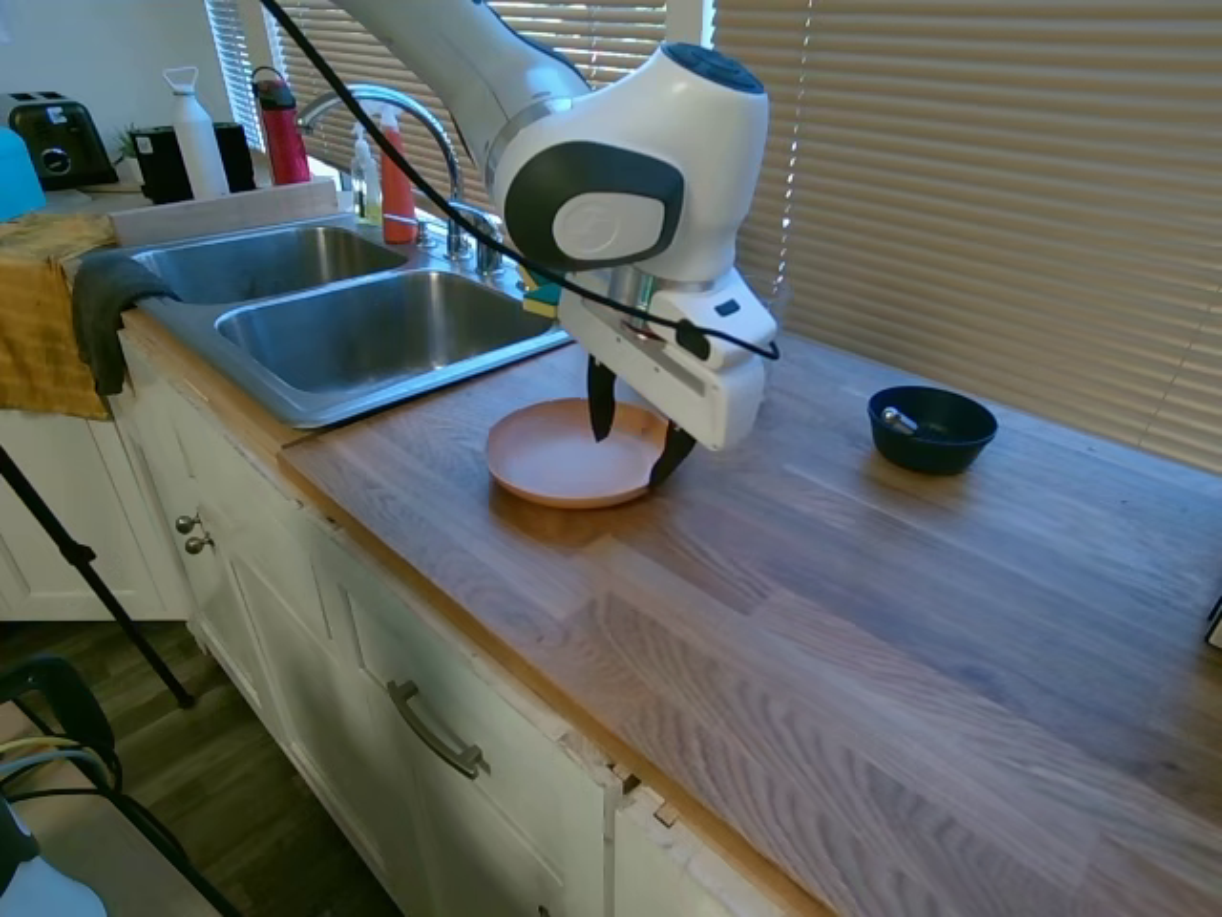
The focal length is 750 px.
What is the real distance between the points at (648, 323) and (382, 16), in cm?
24.6
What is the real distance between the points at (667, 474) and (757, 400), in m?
0.120
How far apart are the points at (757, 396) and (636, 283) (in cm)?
12.0
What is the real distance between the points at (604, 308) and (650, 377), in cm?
6.8
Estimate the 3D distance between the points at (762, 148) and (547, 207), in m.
0.144
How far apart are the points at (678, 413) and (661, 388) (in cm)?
2.4
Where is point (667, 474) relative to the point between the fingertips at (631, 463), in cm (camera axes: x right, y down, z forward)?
2.9, 0.9, -5.3
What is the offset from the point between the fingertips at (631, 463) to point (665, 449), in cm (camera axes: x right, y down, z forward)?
2.7, -1.2, -6.5
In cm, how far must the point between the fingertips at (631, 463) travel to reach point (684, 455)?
7.9
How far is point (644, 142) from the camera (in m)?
0.434
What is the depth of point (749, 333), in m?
0.519
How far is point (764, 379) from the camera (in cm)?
54.6
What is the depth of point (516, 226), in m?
0.443
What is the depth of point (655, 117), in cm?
43.1
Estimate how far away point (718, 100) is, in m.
0.430
